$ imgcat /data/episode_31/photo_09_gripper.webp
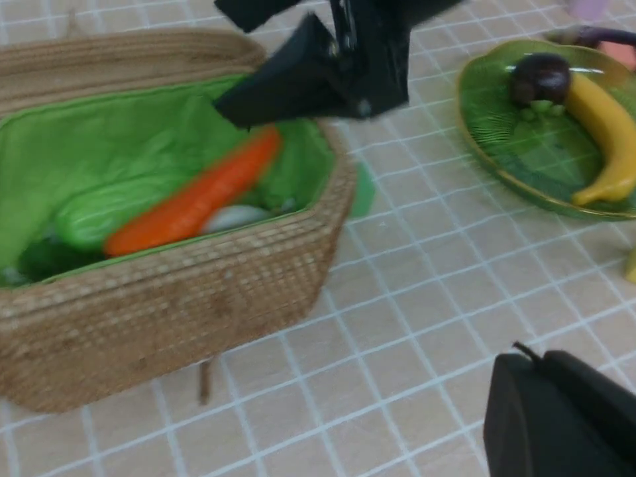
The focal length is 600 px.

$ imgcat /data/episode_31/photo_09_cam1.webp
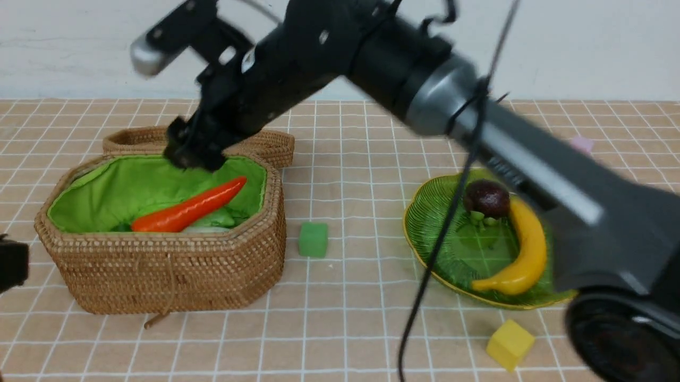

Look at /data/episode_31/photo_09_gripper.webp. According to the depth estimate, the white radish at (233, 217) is 439 millimeters from the camera.
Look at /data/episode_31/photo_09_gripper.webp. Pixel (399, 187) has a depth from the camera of 573 millimeters.
